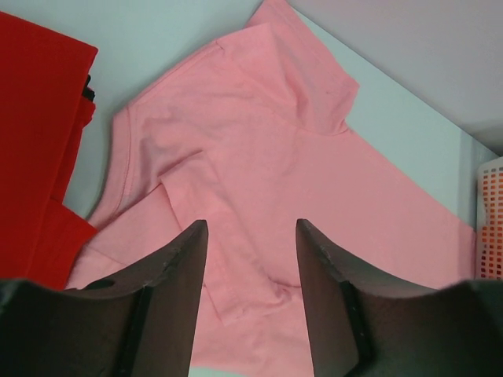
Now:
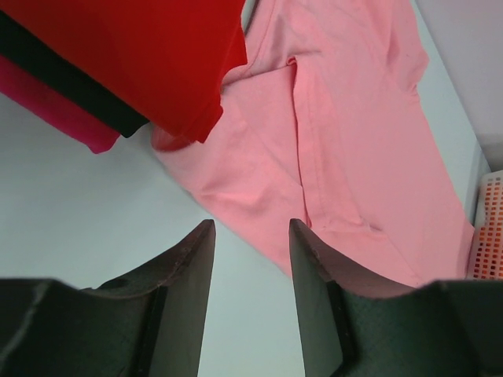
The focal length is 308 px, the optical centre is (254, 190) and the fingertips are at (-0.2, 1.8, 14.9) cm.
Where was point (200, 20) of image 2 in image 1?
out of view
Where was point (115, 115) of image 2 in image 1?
out of view
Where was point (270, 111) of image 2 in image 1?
[148, 238]
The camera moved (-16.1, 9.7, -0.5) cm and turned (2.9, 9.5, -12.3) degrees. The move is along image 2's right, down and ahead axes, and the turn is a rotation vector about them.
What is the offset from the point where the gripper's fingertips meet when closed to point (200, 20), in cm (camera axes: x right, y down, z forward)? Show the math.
Same point in image 1: out of view, so can't triangulate
Estimated depth ≈ 13.8 cm
Right of the camera = (x - centre x) · depth / focal length = (200 - 254) · 13.8 / 308 = -2.4 cm
Down from the camera = (y - centre y) · depth / focal length = (20 - 190) · 13.8 / 308 = -7.6 cm
From the fingertips = (right, down, depth) - fingertips = (-2.4, -7.6, 13.8) - (-0.2, 1.8, 14.9) = (-2.2, -9.4, -1.1) cm
Is that point where the fingertips would close? no
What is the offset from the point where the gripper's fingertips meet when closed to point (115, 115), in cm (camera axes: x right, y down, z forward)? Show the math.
Same point in image 1: out of view, so can't triangulate
Estimated depth ≈ 14.2 cm
Right of the camera = (x - centre x) · depth / focal length = (115 - 254) · 14.2 / 308 = -6.4 cm
Down from the camera = (y - centre y) · depth / focal length = (115 - 190) · 14.2 / 308 = -3.5 cm
From the fingertips = (right, down, depth) - fingertips = (-6.4, -3.5, 14.2) - (-0.2, 1.8, 14.9) = (-6.2, -5.3, -0.7) cm
Is that point where the fingertips would close? no
